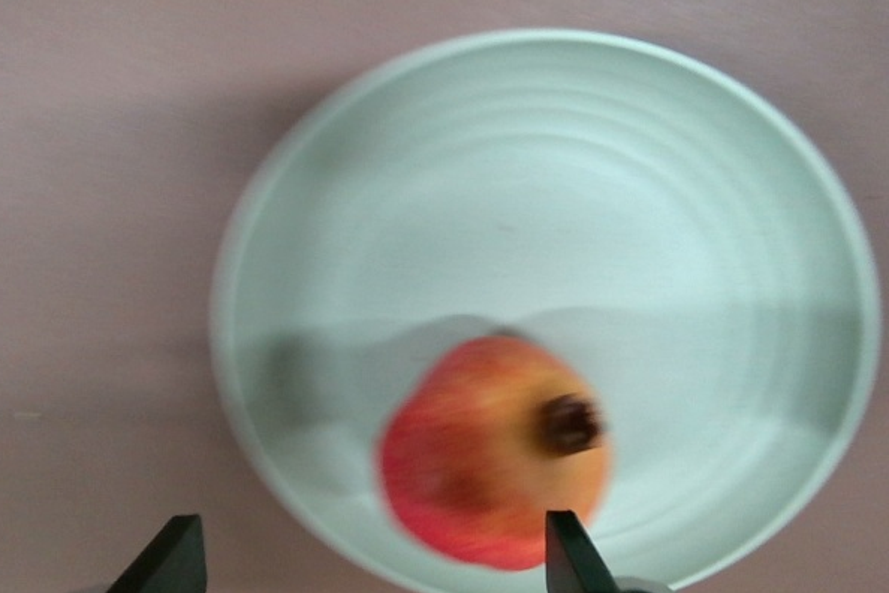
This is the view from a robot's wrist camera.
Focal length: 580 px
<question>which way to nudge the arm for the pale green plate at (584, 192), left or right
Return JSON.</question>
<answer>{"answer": "right"}</answer>
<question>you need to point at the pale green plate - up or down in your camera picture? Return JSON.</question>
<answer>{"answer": "up"}</answer>
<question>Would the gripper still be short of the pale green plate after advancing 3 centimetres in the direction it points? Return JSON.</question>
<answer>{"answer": true}</answer>
